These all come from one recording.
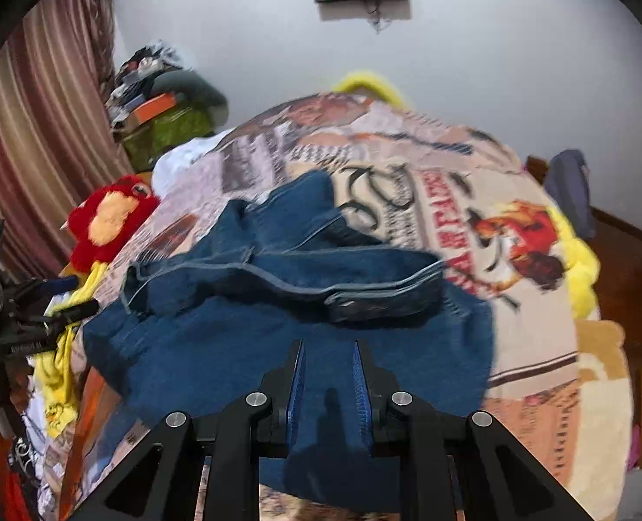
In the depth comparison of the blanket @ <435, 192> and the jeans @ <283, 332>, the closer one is the jeans.
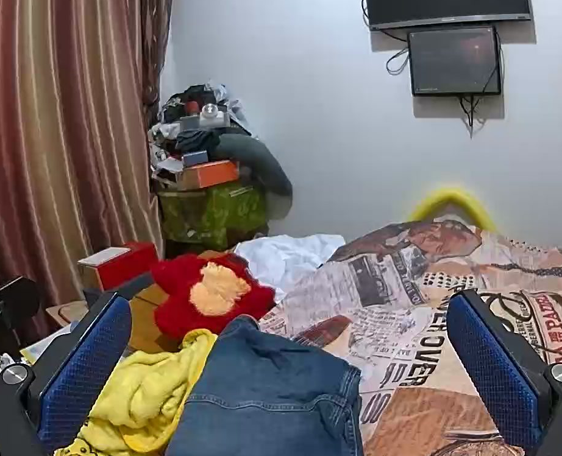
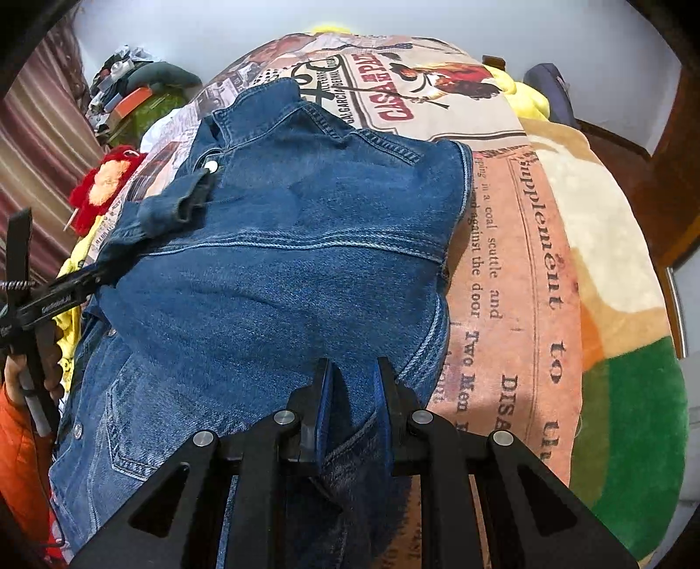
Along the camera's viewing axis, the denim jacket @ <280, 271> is 141mm out.
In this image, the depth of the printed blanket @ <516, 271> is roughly 146mm.
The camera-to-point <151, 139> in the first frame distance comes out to 1197mm.
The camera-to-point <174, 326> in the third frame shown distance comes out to 141mm.
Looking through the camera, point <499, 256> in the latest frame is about 154mm away.
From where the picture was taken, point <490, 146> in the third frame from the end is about 462mm away.
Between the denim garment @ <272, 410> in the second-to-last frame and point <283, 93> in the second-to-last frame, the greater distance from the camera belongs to point <283, 93> in the second-to-last frame.
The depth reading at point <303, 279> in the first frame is 238mm.
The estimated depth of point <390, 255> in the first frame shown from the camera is 227mm.
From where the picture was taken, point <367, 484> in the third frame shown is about 99mm away.
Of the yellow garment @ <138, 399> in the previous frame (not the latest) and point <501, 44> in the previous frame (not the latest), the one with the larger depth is point <501, 44> in the previous frame (not the latest).
